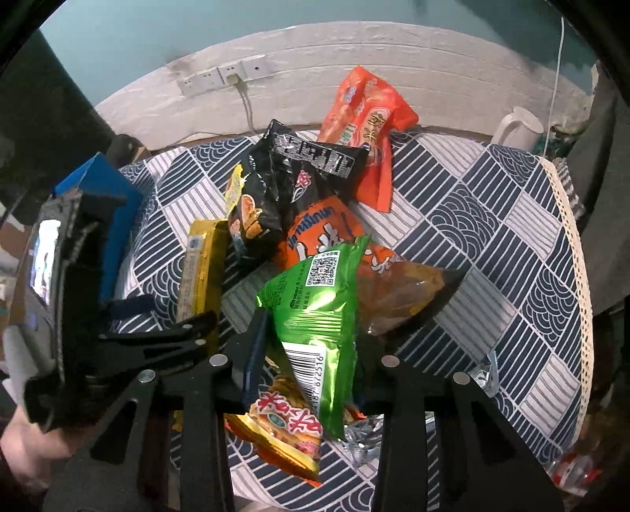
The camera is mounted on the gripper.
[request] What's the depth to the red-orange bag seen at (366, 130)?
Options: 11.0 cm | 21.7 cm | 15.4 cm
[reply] 21.7 cm
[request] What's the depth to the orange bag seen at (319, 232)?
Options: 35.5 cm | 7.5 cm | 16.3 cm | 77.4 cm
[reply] 16.3 cm
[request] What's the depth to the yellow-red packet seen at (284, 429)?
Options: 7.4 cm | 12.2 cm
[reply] 12.2 cm
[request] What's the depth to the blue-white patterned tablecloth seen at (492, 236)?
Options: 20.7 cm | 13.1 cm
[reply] 20.7 cm
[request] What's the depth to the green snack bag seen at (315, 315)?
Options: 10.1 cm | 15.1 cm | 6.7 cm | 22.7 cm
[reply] 10.1 cm
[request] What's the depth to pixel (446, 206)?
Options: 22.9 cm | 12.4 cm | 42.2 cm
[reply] 22.9 cm
